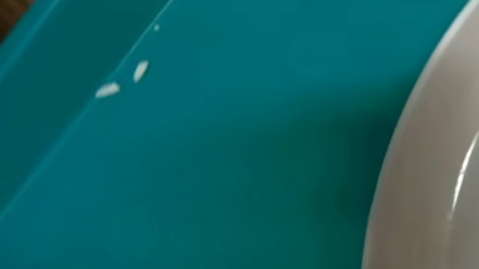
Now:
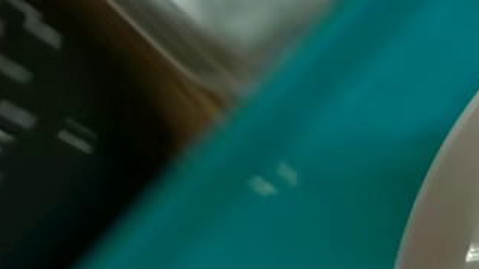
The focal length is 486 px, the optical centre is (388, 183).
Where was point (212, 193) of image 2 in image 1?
[37, 103]
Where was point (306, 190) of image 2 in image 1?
[163, 90]
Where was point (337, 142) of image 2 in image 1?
[197, 27]
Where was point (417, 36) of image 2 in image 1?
out of view
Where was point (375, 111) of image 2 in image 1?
out of view
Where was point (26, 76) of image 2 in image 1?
out of view
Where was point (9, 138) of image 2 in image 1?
out of view
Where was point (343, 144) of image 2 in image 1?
[205, 28]
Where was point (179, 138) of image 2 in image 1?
out of view
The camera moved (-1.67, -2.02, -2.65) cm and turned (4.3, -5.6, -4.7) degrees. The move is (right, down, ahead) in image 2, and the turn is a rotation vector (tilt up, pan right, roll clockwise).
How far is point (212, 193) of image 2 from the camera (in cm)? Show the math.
Match in image 1: (37, 103)
Lens distortion: small
Corrected for the turn = (37, 103) rotated by (-4.3, 5.6, 4.7) degrees = (114, 119)
Parallax in x = 114 − 212 = -98 px
Pixels from centre = 114 − 388 = -274 px
Depth = (focal length × move right − pixels from centre × move ahead) ÷ parallax = (486 × (-1.67) − (-274) × (-2.65)) ÷ (-98) = (-811.62 − 726.1) ÷ (-98) = -1537.72 ÷ (-98) = 15.7 cm
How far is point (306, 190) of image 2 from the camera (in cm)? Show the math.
Match in image 1: (163, 90)
Lens distortion: small
Corrected for the turn = (163, 90) rotated by (-4.3, 5.6, 4.7) degrees = (227, 115)
Parallax in x = 227 − 306 = -79 px
Pixels from centre = 227 − 388 = -161 px
Depth = (focal length × move right − pixels from centre × move ahead) ÷ parallax = (486 × (-1.67) − (-161) × (-2.65)) ÷ (-79) = (-811.62 − 426.65) ÷ (-79) = -1238.27 ÷ (-79) = 15.7 cm
